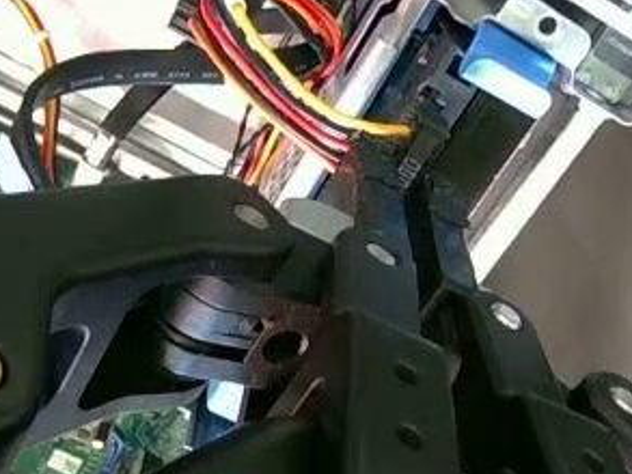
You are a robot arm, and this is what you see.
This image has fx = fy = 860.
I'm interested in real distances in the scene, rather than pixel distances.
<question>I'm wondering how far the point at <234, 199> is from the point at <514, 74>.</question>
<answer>about 6.0 cm</answer>
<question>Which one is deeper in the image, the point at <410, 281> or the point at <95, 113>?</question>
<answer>the point at <95, 113></answer>
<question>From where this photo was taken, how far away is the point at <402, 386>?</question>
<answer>about 8.9 cm</answer>
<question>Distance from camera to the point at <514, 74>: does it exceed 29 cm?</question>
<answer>no</answer>
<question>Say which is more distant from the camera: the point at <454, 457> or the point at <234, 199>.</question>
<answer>the point at <234, 199></answer>
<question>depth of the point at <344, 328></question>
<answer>about 9.7 cm</answer>
